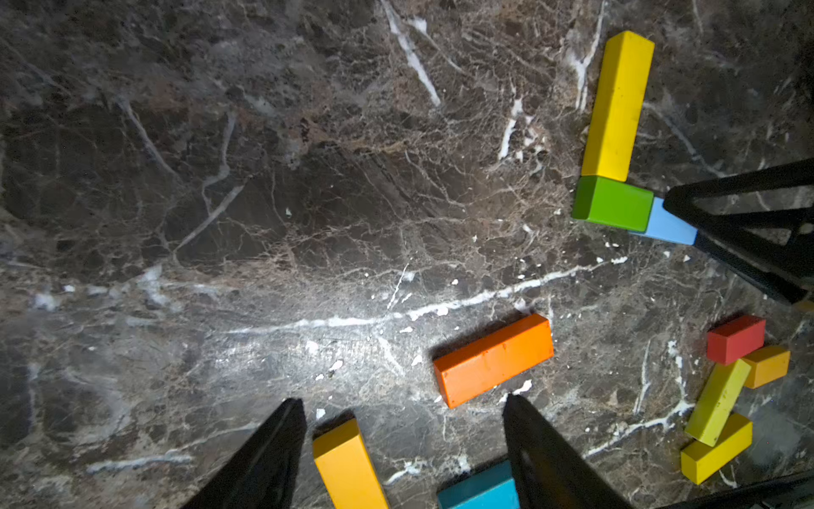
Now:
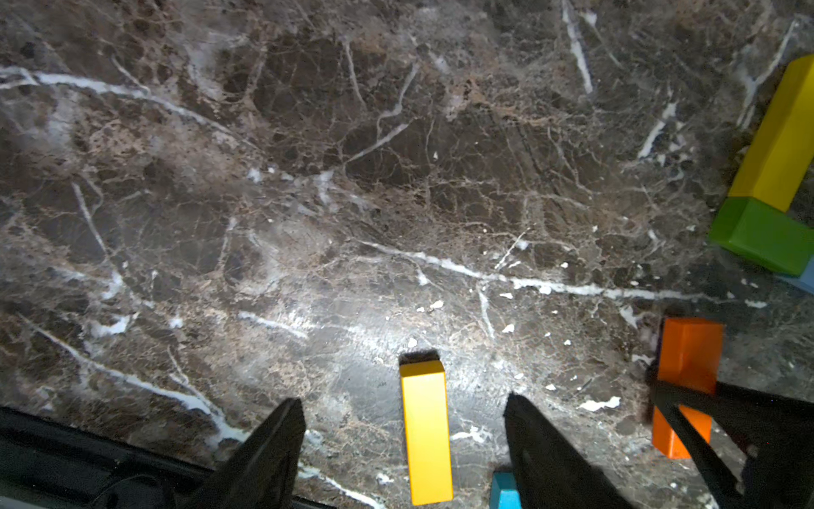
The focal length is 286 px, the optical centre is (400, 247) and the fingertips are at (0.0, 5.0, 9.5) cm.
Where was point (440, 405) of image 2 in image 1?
[362, 465]
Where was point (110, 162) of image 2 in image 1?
out of view
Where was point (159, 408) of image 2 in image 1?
out of view
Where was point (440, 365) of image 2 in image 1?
[355, 425]
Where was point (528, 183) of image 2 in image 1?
[399, 213]
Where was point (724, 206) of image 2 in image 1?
[580, 185]
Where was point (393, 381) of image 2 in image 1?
[309, 459]
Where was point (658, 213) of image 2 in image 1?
[527, 207]
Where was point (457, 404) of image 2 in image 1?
[385, 450]
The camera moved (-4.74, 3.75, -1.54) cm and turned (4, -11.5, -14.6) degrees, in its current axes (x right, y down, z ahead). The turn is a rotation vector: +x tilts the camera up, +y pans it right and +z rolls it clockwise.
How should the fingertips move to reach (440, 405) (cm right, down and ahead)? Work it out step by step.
In image 1: (362, 465)
Lens distortion: small
Without the rotation = (362, 465) rotated by (-4, 11.5, 14.6) degrees = (361, 482)
Disparity in x = 361 − 440 = -79 px
Pixels from centre = 361 − 400 = -39 px
Depth = (focal length × move right − pixels from centre × move ahead) ÷ disparity = (286 × (-4.74) − (-39) × (-1.54)) ÷ (-79) = (-1355.64 − 60.06) ÷ (-79) = -1415.7 ÷ (-79) = 17.9 cm
Right of the camera ≈ 2.5 cm
Down from the camera ≈ 9.3 cm
Offset = (right, down, depth) − fingertips = (2.5, 9.3, 17.9) − (0.0, 5.0, 9.5) = (2.5, 4.3, 8.4) cm
Between the fingers? no
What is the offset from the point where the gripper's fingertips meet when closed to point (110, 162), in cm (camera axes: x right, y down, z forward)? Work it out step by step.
In image 1: out of view, so can't triangulate
Estimated depth ≈ 17.3 cm
Right of the camera ≈ -17.6 cm
Down from the camera ≈ -4.8 cm
Offset = (right, down, depth) − fingertips = (-17.6, -4.8, 17.3) − (0.0, 5.0, 9.5) = (-17.6, -9.8, 7.8) cm
Between the fingers? no
